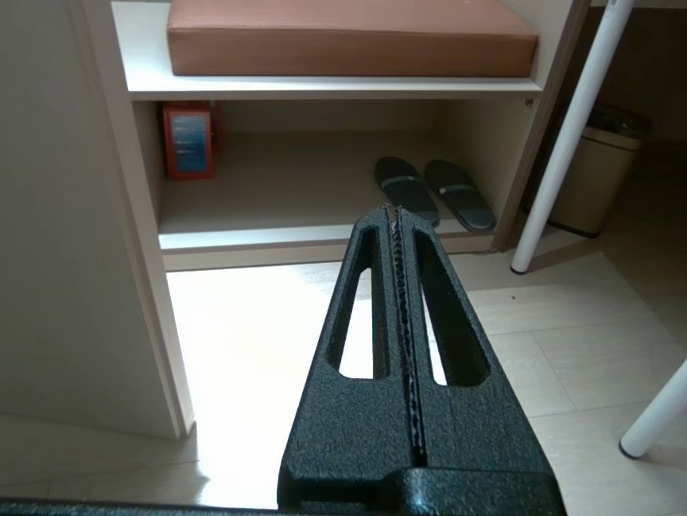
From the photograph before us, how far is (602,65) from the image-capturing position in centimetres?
90.0

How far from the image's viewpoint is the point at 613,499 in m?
0.825

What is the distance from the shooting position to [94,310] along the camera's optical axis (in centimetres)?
64.1

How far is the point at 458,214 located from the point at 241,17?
0.658 meters

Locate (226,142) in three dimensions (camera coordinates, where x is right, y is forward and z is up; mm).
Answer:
(-331, 1411, 318)

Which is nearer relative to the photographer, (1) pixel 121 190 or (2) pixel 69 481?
(1) pixel 121 190

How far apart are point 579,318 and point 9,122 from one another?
3.564ft

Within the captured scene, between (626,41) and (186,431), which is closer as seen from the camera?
(186,431)

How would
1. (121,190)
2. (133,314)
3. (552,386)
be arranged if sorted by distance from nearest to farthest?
(121,190) < (133,314) < (552,386)

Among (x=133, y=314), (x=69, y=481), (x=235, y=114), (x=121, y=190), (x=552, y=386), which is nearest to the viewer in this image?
(x=121, y=190)

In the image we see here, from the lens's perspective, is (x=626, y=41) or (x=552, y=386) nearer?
(x=552, y=386)

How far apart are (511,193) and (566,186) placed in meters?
0.222

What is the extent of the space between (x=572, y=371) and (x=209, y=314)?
2.428ft

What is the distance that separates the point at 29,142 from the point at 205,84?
458mm

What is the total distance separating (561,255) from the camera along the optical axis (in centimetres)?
127.3

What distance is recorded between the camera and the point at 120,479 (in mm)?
787

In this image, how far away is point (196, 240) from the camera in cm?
113.8

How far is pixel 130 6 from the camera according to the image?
114.9 centimetres

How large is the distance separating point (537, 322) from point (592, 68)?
0.517m

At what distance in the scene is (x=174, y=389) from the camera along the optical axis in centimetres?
75.2

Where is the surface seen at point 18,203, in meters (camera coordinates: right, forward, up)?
(-0.353, 0.542, 0.058)

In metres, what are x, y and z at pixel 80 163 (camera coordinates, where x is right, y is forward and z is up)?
(-0.264, 0.503, 0.093)

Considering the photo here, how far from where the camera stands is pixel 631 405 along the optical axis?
0.959m
